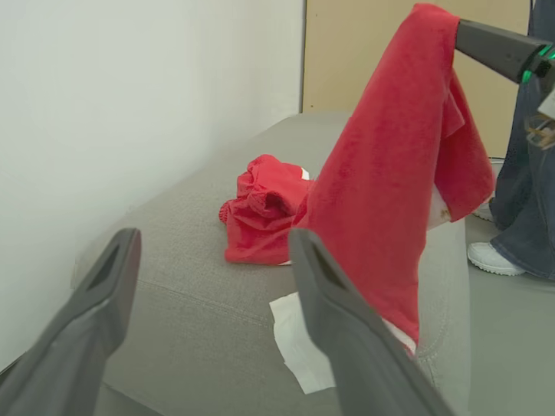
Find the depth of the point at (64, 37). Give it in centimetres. In camera coordinates, the point at (64, 37) has a depth of 64.2 cm.
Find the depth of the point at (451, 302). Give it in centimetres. In camera coordinates, the point at (451, 302) has a depth of 46.3 cm.
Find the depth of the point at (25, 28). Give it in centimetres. In camera coordinates, the point at (25, 28) has a depth of 57.0 cm.
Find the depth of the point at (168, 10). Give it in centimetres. In camera coordinates, the point at (168, 10) has a depth of 90.2 cm.
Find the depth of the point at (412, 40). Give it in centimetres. In camera coordinates, the point at (412, 40) has a depth of 25.9 cm.
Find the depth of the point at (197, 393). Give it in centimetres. In camera coordinates, the point at (197, 393) has a depth of 46.4 cm.
